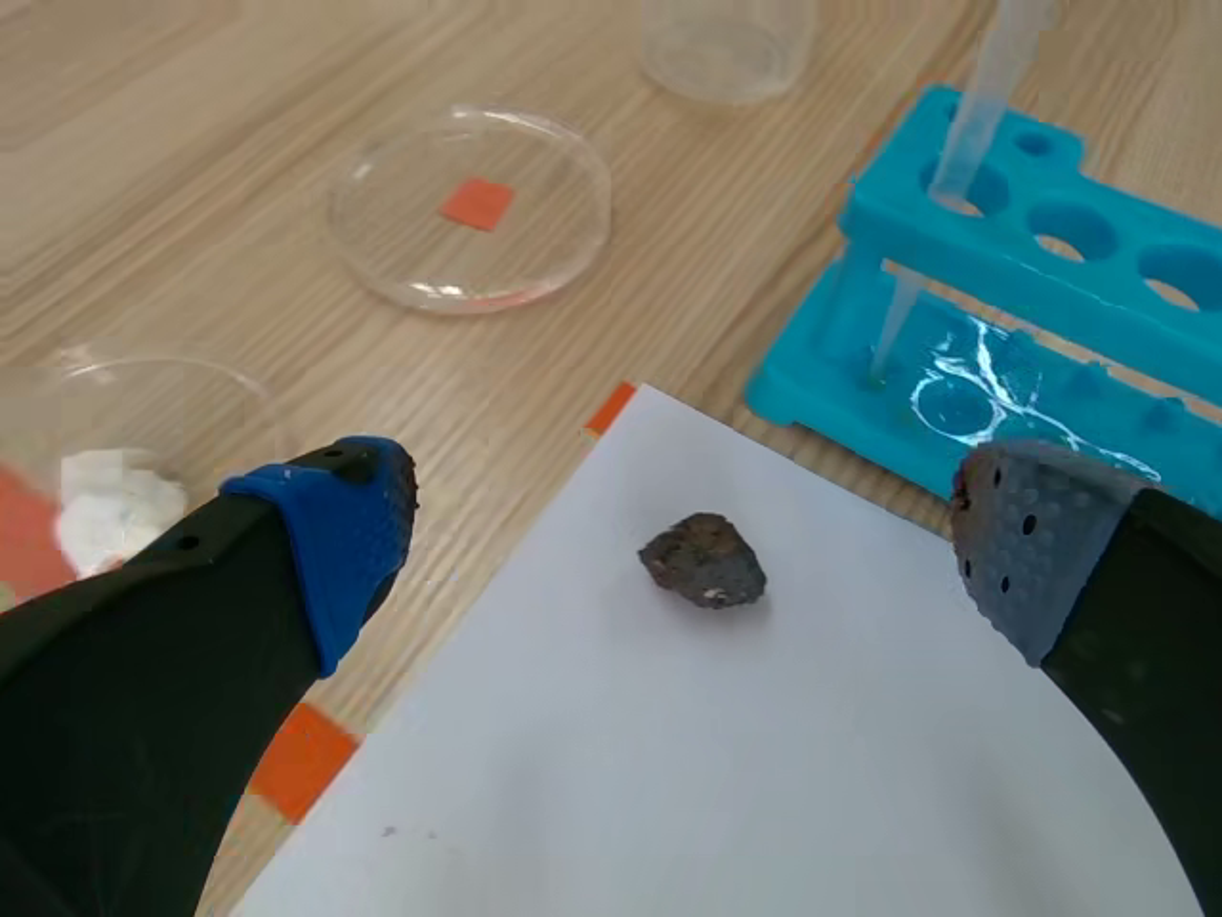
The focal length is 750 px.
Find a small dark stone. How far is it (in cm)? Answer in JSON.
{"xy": [703, 562], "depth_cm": 16.5}
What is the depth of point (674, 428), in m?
0.206
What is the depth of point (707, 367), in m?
0.217
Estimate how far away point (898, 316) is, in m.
0.180
